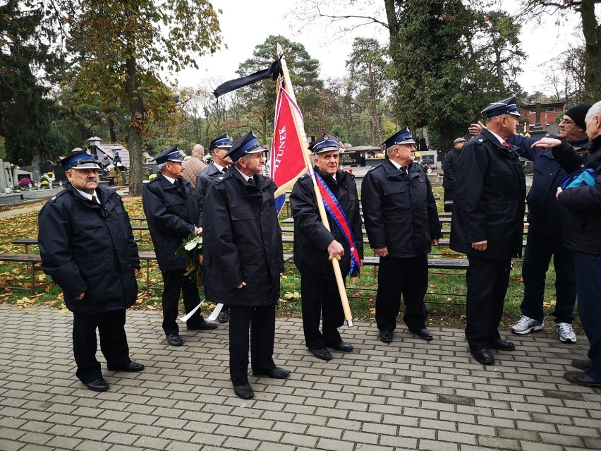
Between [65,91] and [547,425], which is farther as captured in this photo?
[65,91]

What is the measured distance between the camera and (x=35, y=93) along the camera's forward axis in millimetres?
19844

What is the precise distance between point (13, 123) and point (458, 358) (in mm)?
22288

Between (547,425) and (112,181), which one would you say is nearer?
(547,425)

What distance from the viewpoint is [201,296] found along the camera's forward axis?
680 centimetres

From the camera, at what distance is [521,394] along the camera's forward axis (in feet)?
12.2

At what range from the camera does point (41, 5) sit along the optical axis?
11.8 meters

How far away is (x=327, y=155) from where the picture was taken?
4.47 m

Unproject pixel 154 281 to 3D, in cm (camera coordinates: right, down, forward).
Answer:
(-257, 98, 805)

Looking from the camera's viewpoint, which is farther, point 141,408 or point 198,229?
point 198,229

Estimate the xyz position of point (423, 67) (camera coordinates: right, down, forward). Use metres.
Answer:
(6.28, -8.06, 23.27)

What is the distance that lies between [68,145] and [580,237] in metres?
44.7

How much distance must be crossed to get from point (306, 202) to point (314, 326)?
1.29m

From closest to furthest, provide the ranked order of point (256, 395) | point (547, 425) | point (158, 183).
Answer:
point (547, 425)
point (256, 395)
point (158, 183)

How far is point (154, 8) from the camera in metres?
17.1

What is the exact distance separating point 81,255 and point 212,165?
2.61 meters

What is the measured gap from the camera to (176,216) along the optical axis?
5.23 metres

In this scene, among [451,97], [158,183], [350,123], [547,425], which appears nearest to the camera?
[547,425]

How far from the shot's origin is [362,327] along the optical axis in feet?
17.9

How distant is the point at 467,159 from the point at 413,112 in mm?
20614

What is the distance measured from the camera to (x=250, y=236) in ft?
12.7

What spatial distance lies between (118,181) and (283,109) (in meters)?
28.3

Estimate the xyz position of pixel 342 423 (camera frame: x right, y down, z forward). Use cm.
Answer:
(31, 148, 342)
